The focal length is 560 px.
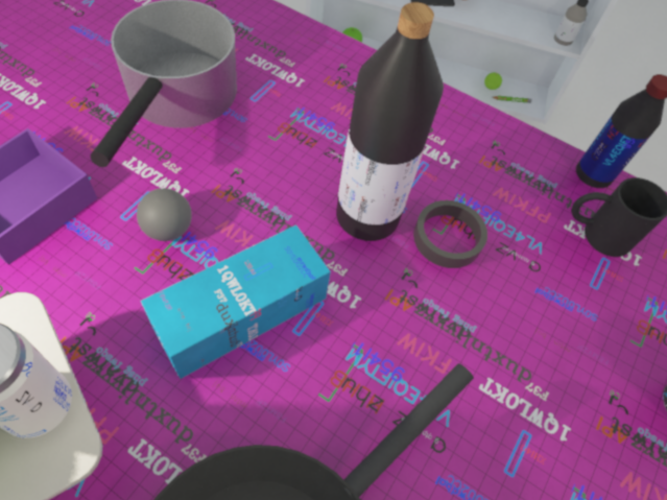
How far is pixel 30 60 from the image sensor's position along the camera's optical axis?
861 mm

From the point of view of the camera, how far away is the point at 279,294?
23.94 inches

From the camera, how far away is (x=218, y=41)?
0.856 m

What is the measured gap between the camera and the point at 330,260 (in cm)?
71.9

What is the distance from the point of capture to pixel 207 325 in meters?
0.582

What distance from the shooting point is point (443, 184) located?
0.802m

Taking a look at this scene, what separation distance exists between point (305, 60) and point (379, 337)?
0.496 metres

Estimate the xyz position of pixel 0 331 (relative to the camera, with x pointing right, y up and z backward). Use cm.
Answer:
(-24.6, -6.0, -40.4)

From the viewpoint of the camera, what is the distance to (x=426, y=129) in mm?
582

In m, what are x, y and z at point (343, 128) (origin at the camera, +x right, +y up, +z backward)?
(0.015, 0.183, -0.842)

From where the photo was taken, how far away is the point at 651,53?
87.29 inches

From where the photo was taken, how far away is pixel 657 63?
2.189 meters

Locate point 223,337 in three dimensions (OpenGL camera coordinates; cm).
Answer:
(-11.9, -9.5, -60.0)
